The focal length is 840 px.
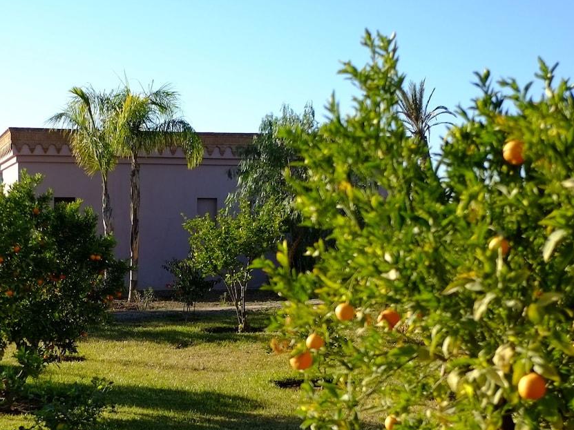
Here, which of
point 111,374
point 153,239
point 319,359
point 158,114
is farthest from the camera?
point 153,239

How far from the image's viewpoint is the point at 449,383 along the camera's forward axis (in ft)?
6.46

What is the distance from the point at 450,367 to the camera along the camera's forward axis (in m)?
2.16

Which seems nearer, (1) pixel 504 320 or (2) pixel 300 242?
(1) pixel 504 320

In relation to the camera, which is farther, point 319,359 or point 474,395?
point 319,359

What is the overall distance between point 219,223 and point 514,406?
695 inches

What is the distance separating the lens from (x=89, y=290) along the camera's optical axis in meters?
13.0

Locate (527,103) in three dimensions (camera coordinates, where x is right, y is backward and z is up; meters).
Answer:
(0.56, -2.20, 0.26)

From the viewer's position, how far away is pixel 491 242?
6.32 feet

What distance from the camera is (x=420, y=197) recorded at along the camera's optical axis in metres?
2.19

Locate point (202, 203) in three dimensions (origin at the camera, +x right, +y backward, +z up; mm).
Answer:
(-2857, -28635, 399)

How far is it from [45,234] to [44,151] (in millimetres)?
16840

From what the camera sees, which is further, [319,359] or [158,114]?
[158,114]

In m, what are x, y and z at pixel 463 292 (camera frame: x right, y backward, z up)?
(0.39, -2.00, -0.18)

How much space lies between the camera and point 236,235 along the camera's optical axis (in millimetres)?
18815

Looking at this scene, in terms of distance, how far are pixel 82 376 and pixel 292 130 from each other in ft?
35.1

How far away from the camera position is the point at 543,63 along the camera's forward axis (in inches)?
93.1

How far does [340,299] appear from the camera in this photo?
2246 mm

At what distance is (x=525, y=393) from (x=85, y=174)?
84.4ft

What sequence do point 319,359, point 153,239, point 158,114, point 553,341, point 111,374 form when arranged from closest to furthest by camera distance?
point 553,341 < point 319,359 < point 111,374 < point 158,114 < point 153,239

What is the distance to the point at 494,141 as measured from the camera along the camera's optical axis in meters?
2.21

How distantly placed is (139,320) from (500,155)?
1928 centimetres

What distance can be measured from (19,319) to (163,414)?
204cm
